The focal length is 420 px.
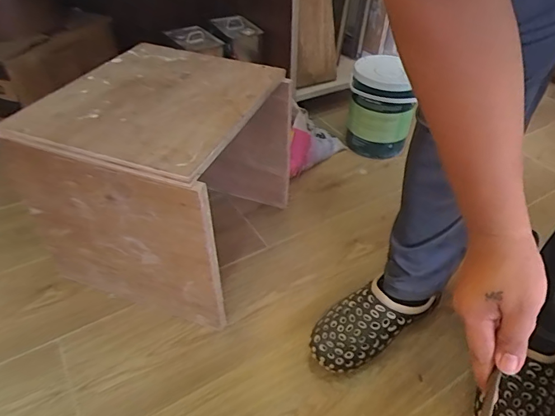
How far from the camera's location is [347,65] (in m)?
1.266

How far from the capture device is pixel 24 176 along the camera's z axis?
2.128ft

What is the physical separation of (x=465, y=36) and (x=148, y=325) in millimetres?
629

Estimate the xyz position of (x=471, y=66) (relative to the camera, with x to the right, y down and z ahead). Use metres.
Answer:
(0.155, -0.112, 0.325)

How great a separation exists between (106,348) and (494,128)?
0.645 metres

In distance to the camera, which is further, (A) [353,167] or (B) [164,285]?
(A) [353,167]

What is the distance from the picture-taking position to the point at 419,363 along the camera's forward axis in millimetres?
670

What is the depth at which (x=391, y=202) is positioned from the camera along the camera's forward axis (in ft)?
3.126

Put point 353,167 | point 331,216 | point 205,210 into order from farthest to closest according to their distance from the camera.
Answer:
point 353,167 > point 331,216 > point 205,210

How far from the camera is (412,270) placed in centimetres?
63.5

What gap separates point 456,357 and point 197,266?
45.1cm

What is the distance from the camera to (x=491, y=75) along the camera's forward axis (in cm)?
32.9

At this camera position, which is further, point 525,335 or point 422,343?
point 422,343

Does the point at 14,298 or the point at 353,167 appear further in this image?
the point at 353,167

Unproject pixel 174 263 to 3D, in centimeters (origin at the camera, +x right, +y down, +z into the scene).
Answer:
(-15.4, 8.4, 63.5)

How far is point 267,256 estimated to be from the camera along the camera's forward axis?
0.845m

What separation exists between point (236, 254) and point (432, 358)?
40.7 centimetres

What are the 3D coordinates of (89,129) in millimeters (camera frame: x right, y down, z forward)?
(-251, -105, 571)

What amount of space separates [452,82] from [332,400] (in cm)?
49.0

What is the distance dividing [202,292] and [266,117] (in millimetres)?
349

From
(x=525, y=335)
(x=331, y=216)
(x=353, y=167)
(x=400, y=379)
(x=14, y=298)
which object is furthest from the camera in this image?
(x=353, y=167)

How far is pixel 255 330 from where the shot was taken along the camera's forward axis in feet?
2.356

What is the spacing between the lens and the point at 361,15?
123.6 centimetres
